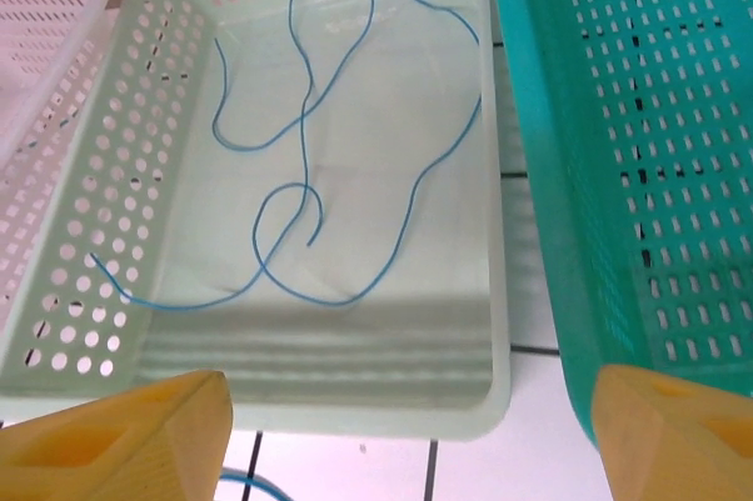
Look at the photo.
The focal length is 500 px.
From the wrist cam's point of view, where is the teal basket seen at (652,19) relative to the gripper's aim, horizontally and vertically in cm? Digits only. Count right and down as positive. Answer: [15.3, -4.4]
How far in front of the tool tip does the teal basket seen at (652,19) sit along the gripper's axis, ignoring sideways offset in cm? Digits only. Answer: 25.7
Would a 22 centimetres advance of the TCP along its approach vector fall short of the light green basket seen at (409,362)? Answer: Nope
